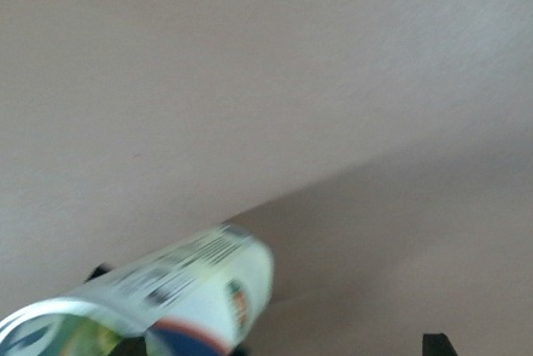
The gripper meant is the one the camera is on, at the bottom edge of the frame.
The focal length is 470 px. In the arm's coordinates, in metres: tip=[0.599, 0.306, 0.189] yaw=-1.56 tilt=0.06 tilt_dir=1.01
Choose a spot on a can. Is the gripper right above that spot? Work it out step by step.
Can: at (194, 295)
Spot straight below the gripper: (313, 232)
Error right in the image ≈ -0.043 m
Error up in the image ≈ 0.005 m (as if seen from straight overhead; perspective puts the point's pixel below the landing spot)
Image right, in the arm's axes = (cos(yaw), sin(yaw)) = (cos(-1.56), sin(-1.56)) = (0.011, -1.000)
Image up, in the arm's axes = (-sin(yaw), cos(yaw)) = (1.000, 0.011)
Move = error right × image right + error up × image up = -0.043 × (0.011, -1.000) + 0.005 × (1.000, 0.011) = (0.005, 0.043) m
Target = tip + move = (0.599, 0.306) + (0.005, 0.043) = (0.604, 0.349) m
Length of the move = √(0.005² + 0.043²) = 0.043 m
Lined up (within 0.02 m)? 0.043 ≥ 0.02, so no
